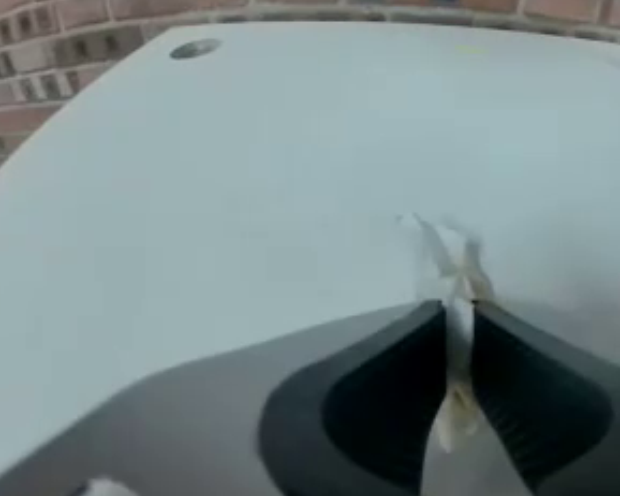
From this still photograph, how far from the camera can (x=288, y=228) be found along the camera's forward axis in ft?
0.543

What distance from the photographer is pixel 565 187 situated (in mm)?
139

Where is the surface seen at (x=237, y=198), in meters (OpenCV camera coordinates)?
(-0.039, -0.025, 0.184)

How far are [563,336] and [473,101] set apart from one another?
0.179 meters

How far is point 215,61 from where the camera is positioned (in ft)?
1.002

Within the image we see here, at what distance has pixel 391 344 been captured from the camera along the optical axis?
89mm

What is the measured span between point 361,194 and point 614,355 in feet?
0.452

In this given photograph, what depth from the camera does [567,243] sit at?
0.400 ft

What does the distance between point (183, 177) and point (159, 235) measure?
1.67 inches

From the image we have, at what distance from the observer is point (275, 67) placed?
0.909 ft

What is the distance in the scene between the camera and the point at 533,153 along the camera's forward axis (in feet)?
0.522

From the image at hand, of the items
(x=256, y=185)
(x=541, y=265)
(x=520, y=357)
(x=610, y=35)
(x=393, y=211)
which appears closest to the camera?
(x=520, y=357)

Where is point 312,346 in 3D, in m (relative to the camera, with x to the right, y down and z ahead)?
(0.000, 0.037, 0.131)

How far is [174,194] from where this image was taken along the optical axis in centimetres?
19.5

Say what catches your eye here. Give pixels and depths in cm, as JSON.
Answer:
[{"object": "tissue", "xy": [449, 250], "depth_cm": 13.8}]

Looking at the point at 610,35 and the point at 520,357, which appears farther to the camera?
the point at 610,35

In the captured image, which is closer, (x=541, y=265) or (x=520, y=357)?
(x=520, y=357)

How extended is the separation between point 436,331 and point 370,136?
135 mm
